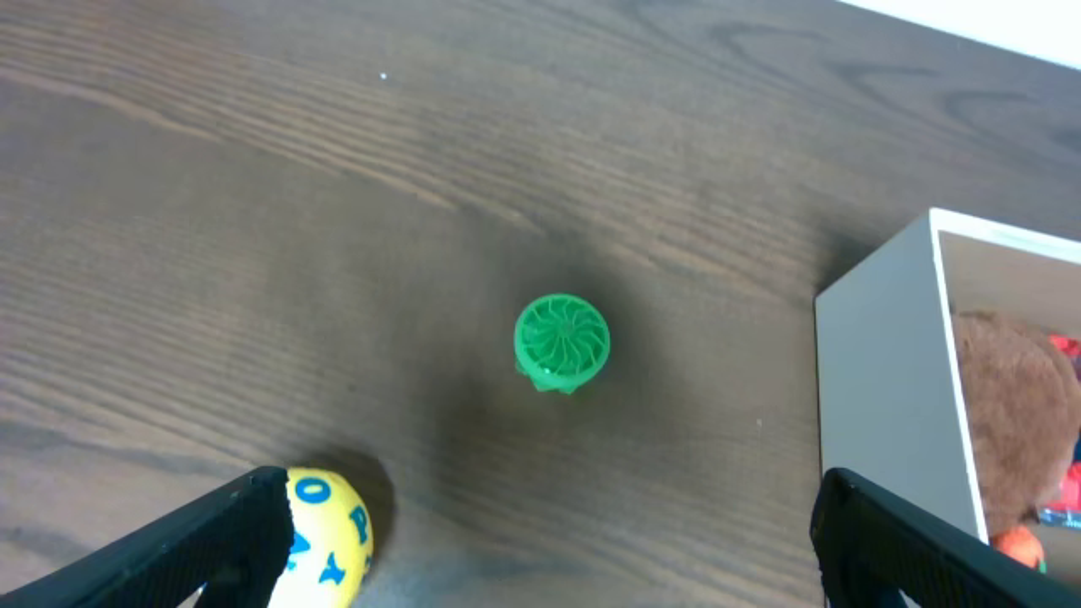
Input: If the photo were rotated 180 degrees, which side of the brown toy at (1019,380) would the yellow ball be on, left or right?
Output: right
Input: Suppose a radar at the camera lens pinged once. Would the echo off the yellow ball arrive after the echo off the green round toy at (561,328)?
Output: no
Input: If the green round toy at (561,328) were packed so it is in the same image column as the yellow ball, would that mean pushing it right?
Output: no
Input: A box must be placed so both the brown toy at (1019,380) and the green round toy at (561,328) are to its right in the image. Which one should it sit just beside, the brown toy at (1019,380) or the green round toy at (561,328)?
Output: the green round toy
